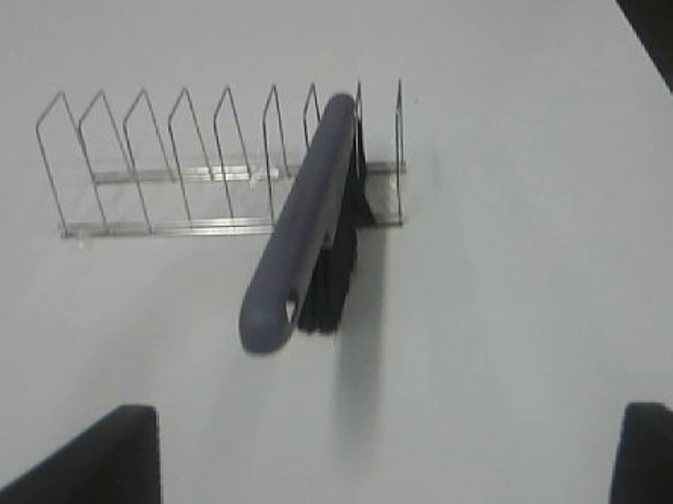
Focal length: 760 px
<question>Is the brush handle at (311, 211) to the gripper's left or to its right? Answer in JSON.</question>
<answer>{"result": "left"}</answer>
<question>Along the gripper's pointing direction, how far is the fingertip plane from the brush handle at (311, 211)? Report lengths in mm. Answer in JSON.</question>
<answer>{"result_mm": 369}</answer>
